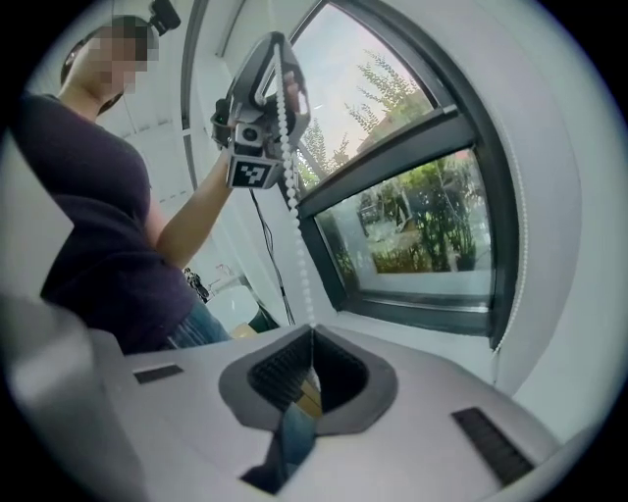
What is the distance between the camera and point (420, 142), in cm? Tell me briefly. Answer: The range from the camera to point (420, 142) is 26.7 cm.
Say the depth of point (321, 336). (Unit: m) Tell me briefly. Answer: From the viewpoint of this photo, point (321, 336) is 0.090 m away.
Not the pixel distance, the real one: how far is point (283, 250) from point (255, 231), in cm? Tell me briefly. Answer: Taking depth into account, point (283, 250) and point (255, 231) are 15.4 cm apart.
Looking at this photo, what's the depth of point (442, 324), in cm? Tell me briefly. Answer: Measured from the camera, point (442, 324) is 42.9 cm away.
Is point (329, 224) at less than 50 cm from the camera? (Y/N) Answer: N.
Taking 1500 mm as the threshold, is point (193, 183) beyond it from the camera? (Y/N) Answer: Y.
